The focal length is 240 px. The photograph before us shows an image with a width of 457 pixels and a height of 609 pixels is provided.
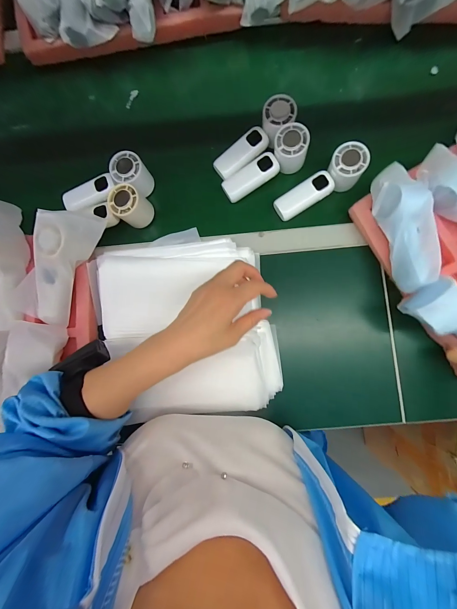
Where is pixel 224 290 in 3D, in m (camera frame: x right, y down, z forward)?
(-0.005, -0.015, 0.255)

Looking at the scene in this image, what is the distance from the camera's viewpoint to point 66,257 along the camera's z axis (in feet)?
1.170

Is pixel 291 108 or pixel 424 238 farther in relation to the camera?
pixel 291 108

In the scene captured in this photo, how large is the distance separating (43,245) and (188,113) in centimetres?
50.8

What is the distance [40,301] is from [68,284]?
4.7cm

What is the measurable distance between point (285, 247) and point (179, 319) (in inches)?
9.72

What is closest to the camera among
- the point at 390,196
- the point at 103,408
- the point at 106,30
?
the point at 103,408

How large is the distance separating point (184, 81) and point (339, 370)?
709 mm

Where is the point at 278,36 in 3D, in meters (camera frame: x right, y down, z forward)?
(0.099, -0.536, 0.480)

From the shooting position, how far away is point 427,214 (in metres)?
0.337

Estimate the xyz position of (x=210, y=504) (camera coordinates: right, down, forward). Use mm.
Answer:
(-14, 158, 190)

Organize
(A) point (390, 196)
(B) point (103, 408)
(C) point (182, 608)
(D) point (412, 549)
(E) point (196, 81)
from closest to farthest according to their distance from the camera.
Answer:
(C) point (182, 608), (D) point (412, 549), (B) point (103, 408), (A) point (390, 196), (E) point (196, 81)

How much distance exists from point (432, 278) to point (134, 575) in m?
0.441

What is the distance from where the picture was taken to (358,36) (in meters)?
0.465

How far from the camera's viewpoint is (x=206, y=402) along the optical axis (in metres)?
0.364

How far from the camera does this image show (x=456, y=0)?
16.05 inches

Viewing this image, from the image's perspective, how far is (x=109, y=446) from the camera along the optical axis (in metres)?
0.283

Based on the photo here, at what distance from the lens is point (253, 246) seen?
412 mm

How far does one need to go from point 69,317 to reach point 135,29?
51.6 cm

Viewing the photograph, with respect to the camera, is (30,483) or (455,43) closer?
(30,483)

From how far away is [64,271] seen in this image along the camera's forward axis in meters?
0.361

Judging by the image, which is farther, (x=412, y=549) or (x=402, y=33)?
(x=402, y=33)

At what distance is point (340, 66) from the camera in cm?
51.8
